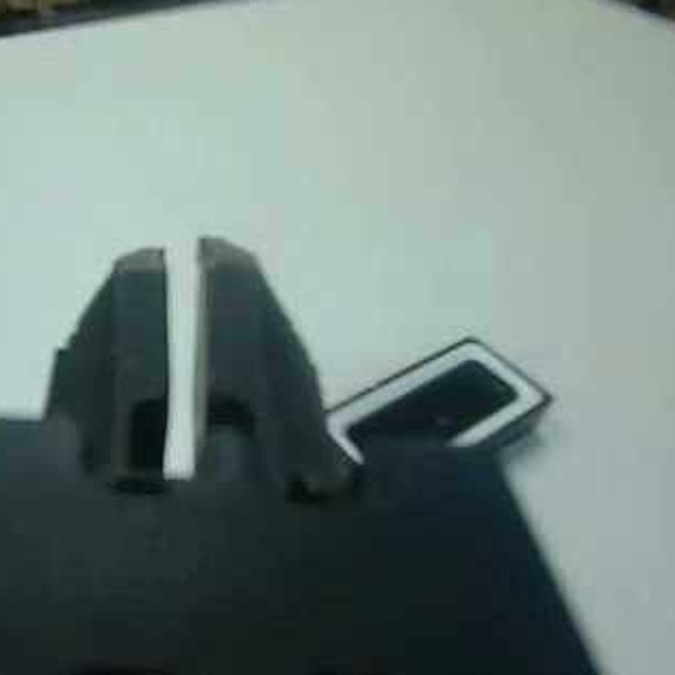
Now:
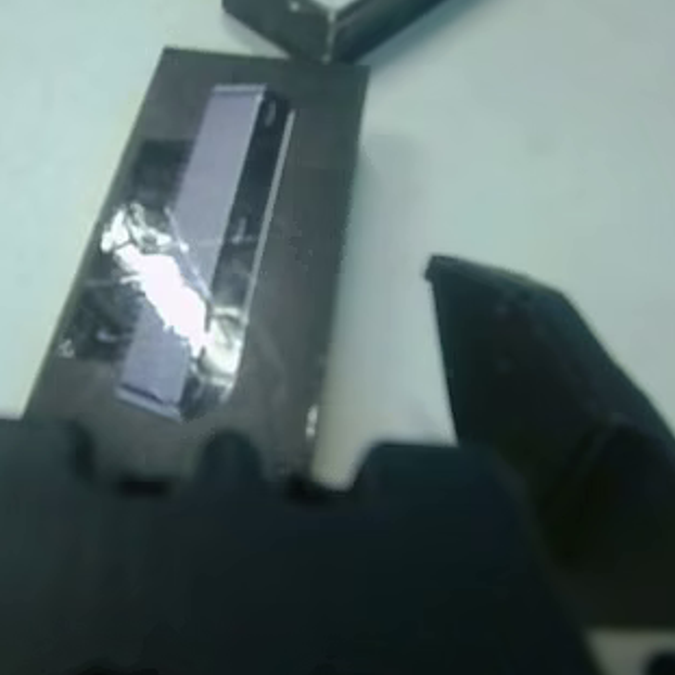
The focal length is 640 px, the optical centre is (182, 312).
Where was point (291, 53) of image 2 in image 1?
hidden
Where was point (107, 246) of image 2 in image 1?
hidden
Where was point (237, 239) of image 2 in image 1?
out of view
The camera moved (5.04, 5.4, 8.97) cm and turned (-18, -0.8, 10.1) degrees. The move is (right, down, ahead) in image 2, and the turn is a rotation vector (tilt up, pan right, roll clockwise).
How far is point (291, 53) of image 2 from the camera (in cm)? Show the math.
Same point in image 1: hidden, so can't triangulate
Depth ≈ 19.3 cm
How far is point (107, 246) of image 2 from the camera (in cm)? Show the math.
Same point in image 1: hidden, so can't triangulate
Depth ≈ 13.4 cm
